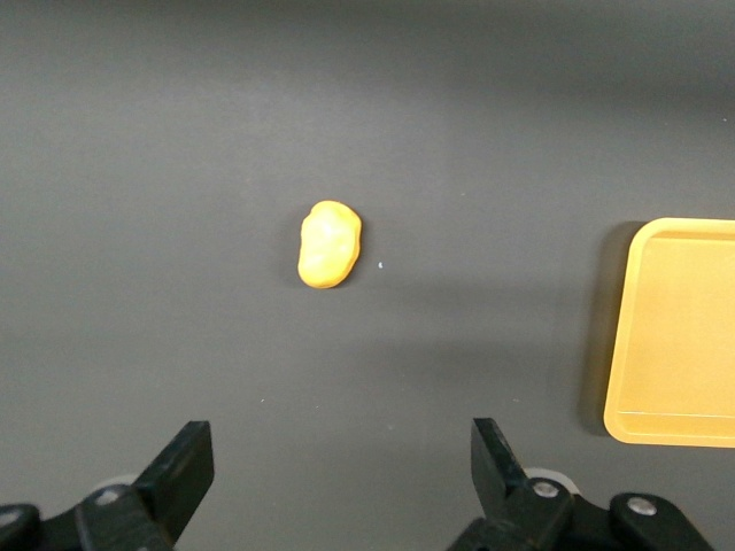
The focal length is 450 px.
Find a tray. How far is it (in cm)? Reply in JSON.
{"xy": [683, 333], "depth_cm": 51.7}
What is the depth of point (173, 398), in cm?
54.7
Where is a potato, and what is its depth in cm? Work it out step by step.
Pixel: (329, 243)
Endpoints: (327, 288), (334, 201)
Size in the image = sqrt((334 - 327)^2 + (288 - 201)^2) = 87 px
Physical size ≈ 9.1 cm
Distance from the camera = focal length * physical size / size in the image = 450 * 9.1 / 87 = 47.1 cm
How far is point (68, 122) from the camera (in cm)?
48.5
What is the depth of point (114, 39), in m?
0.47
